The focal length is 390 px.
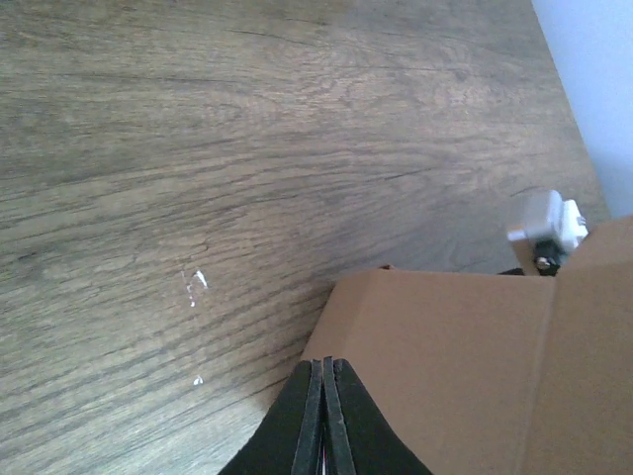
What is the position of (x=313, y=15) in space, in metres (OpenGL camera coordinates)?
(-0.007, 0.208, -0.355)

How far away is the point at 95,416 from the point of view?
208 millimetres

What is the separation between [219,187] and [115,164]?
66 mm

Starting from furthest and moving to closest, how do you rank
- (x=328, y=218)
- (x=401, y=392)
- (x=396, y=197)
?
(x=396, y=197) > (x=328, y=218) > (x=401, y=392)

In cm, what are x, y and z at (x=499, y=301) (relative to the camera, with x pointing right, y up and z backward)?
(8.2, -2.8, -17.6)

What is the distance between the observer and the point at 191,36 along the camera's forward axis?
287 mm

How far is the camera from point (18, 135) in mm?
218

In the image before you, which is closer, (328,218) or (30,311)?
(30,311)

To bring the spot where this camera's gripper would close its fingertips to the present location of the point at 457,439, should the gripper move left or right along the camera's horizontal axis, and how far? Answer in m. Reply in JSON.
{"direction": "right", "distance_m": 0.053}

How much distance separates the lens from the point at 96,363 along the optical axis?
21.4 centimetres

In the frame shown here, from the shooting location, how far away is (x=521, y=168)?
48.1 centimetres

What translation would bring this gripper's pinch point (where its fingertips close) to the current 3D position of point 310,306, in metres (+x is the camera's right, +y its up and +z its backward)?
(-0.008, -0.014, -0.195)

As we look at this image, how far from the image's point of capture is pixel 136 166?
24.8 centimetres

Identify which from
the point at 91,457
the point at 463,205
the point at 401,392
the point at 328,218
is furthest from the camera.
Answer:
the point at 463,205

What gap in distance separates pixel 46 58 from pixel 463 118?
39.1 centimetres

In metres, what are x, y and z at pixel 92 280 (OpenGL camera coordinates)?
(-0.131, -0.023, -0.222)

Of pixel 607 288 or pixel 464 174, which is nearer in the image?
pixel 607 288

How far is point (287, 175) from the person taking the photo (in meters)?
0.30

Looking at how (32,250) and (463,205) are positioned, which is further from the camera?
(463,205)

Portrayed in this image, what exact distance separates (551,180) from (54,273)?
1.817 feet

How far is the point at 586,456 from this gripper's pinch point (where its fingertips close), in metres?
0.09

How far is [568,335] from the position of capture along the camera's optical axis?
5.72 inches

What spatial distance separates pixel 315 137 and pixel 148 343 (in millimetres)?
202

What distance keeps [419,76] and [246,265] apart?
29.0 cm

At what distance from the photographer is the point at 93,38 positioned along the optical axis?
0.25m

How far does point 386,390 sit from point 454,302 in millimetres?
55

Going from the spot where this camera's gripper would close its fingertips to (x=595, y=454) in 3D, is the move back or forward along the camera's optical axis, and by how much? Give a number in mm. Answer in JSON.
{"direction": "forward", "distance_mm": 22}
